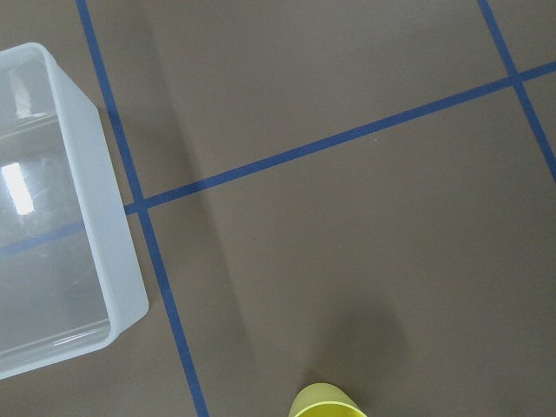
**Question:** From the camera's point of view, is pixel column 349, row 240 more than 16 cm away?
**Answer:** Yep

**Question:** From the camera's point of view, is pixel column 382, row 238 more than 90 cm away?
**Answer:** Nope

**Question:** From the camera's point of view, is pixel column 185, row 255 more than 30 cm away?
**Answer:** Yep

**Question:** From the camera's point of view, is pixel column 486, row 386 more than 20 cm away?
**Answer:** Yep

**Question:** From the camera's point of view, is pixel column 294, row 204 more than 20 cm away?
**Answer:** Yep

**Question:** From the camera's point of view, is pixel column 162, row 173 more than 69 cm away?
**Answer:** Nope

